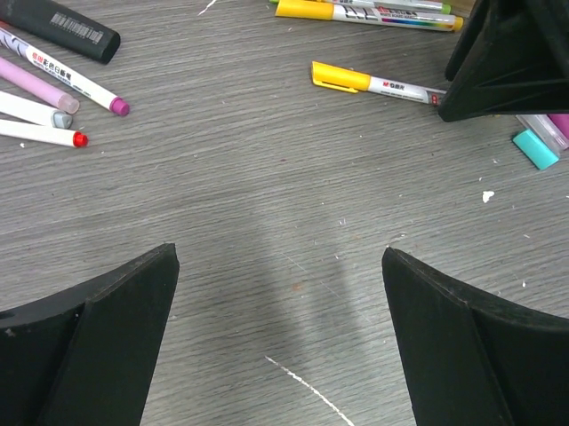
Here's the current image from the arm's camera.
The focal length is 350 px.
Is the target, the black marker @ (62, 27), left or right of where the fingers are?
Left

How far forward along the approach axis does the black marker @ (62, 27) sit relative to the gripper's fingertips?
15.3cm

